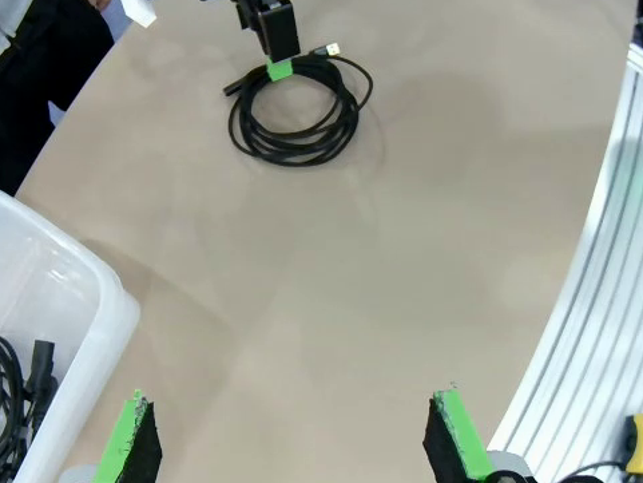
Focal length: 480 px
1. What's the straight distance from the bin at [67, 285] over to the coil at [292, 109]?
about 30.9 centimeters
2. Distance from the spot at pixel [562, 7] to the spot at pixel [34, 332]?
about 77.0 centimeters
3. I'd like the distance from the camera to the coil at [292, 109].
about 51.6 centimeters
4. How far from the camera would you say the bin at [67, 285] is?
about 46.9 centimeters
